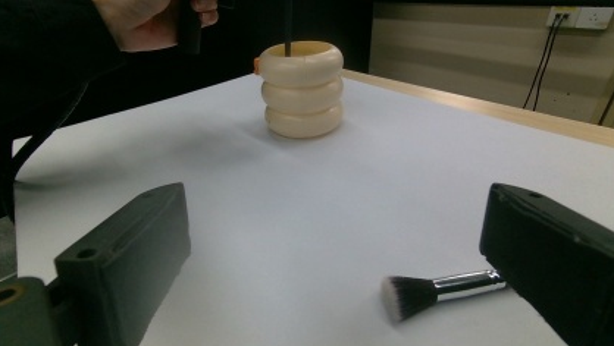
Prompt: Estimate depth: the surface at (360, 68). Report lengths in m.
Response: 1.46 m

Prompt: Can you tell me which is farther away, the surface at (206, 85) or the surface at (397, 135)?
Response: The surface at (206, 85)

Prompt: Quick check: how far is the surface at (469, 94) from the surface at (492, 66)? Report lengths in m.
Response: 0.15 m

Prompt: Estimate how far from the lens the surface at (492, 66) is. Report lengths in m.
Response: 1.33 m

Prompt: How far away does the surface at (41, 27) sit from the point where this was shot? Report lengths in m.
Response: 0.28 m

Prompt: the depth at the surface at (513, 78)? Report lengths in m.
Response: 1.29 m

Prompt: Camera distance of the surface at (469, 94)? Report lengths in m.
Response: 1.44 m

